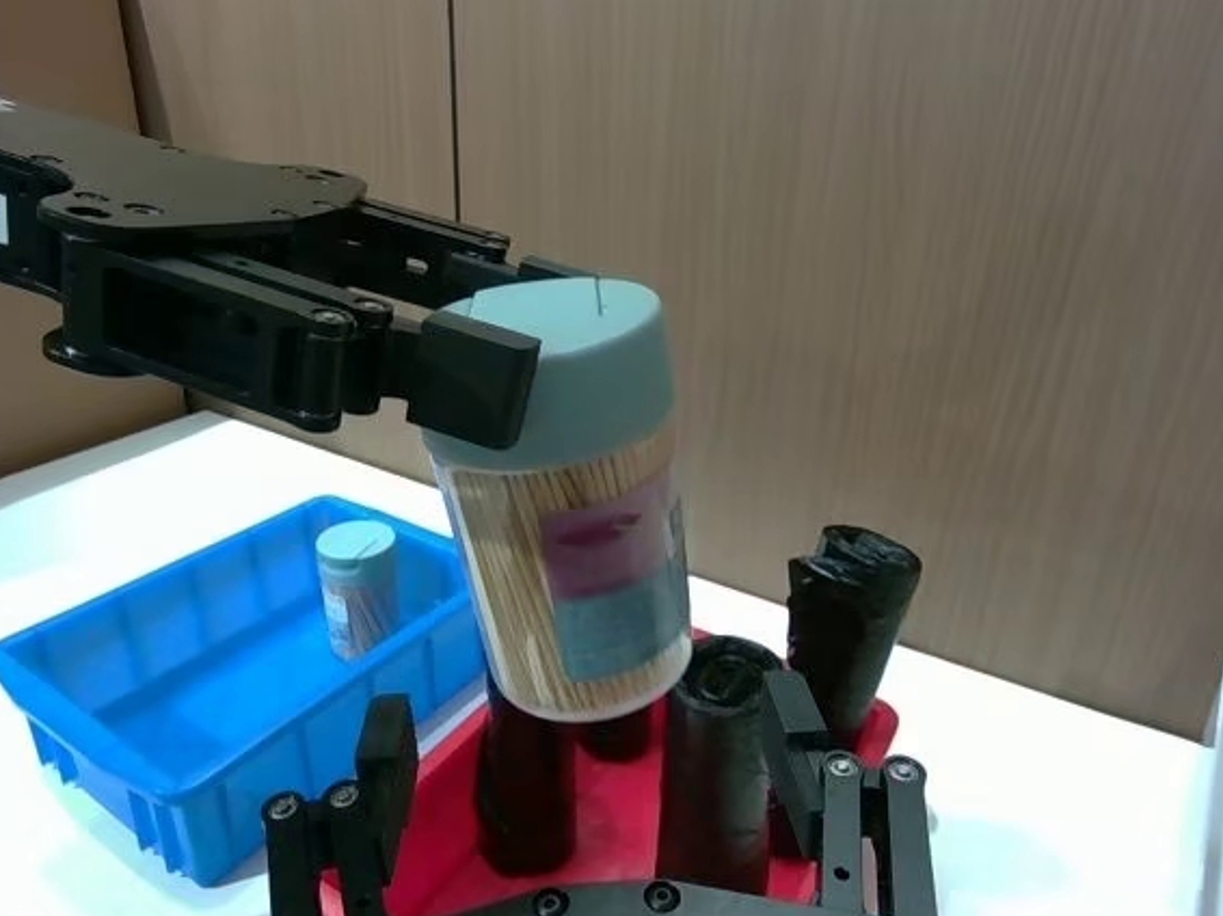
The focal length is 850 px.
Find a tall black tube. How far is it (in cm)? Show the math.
Pixel: (848, 590)
Edge pixels: (789, 614), (891, 652)
Span in the image = sqrt((891 - 789)**2 + (652 - 614)**2) = 109 px
Actual span ~ 4.6 cm
Depth = focal length * actual span / span in the image = 850 * 4.6 / 109 = 35.9 cm
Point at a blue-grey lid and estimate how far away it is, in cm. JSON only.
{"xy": [603, 376], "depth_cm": 14.4}
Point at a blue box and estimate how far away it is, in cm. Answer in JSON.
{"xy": [191, 694], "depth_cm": 52.3}
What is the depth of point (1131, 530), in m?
0.484
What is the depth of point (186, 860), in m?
0.393
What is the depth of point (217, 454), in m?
0.853
